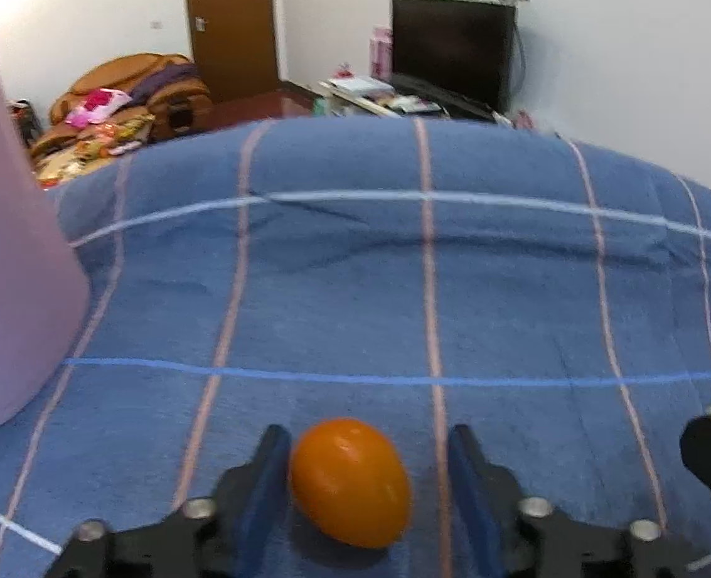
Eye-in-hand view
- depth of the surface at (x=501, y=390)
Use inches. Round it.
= 6
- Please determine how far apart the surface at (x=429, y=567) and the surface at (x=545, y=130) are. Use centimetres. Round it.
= 151
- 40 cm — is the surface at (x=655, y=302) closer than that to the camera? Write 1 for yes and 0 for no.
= 1
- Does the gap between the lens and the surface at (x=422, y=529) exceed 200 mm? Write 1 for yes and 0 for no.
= 0
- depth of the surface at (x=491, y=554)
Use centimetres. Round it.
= 6
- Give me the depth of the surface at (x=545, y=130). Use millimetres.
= 1242
